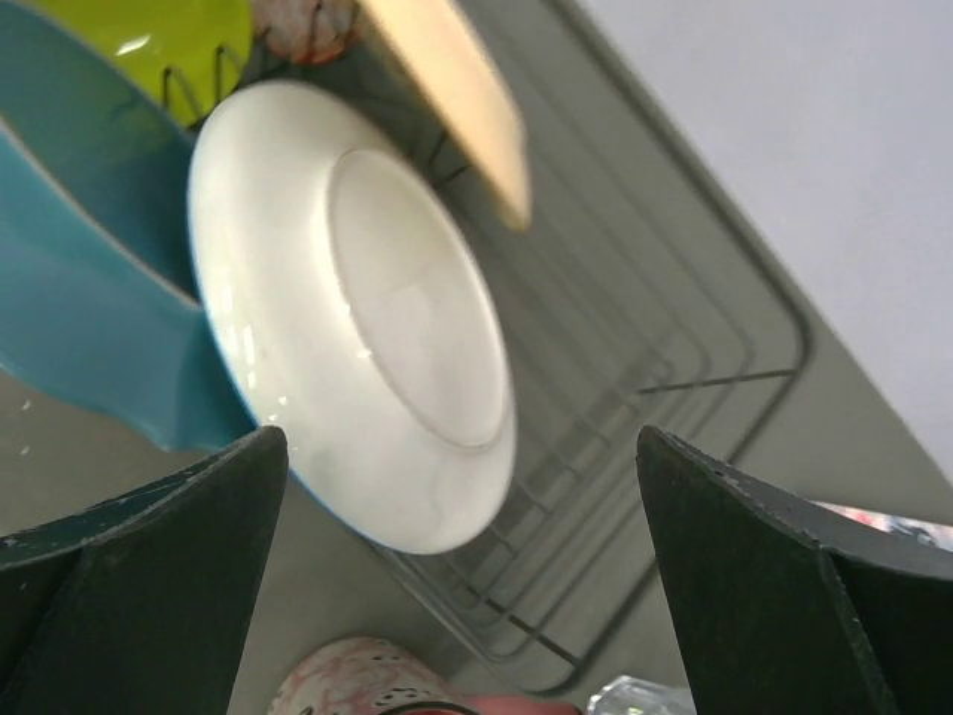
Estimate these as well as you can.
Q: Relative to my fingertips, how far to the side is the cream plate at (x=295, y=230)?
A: left by 2.1 inches
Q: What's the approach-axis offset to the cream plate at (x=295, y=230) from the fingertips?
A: about 2.8 inches
